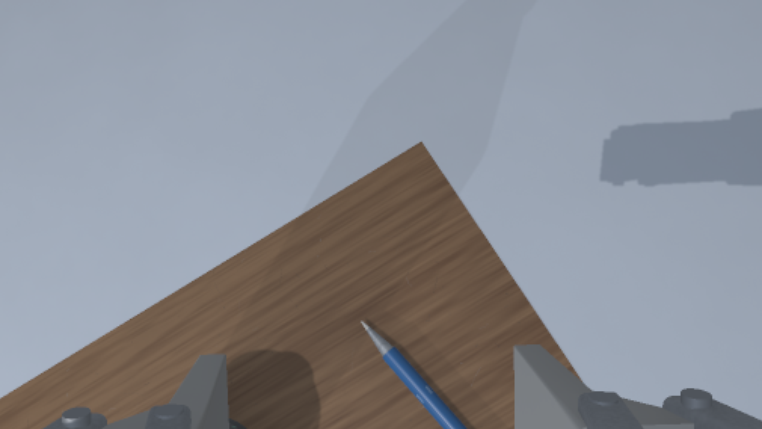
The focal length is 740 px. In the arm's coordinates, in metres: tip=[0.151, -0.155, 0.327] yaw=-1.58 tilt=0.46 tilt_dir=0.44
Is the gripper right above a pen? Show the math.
Pen: pixel (451, 425)
Spot straight below the gripper: (446, 397)
Error right in the picture: about 0.002 m
Error up in the picture: about -0.015 m
Picture right, in the arm's axes = (cos(yaw), sin(yaw)) = (cos(-1.58), sin(-1.58)) = (-0.009, -1.000)
Picture up, in the arm's axes = (-sin(yaw), cos(yaw)) = (1.000, -0.009)
Move = error right * picture right + error up * picture up = 0.002 * (-0.009, -1.000) + (-0.015) * (1.000, -0.009) = (-0.015, -0.002) m
Target = tip + move = (0.151, -0.155) + (-0.015, -0.002) = (0.136, -0.157) m
Length of the move = sqrt((-0.015)^2 + (-0.002)^2) = 0.015 m
Lined up (within 0.02 m)? 0.015 < 0.02, so yes
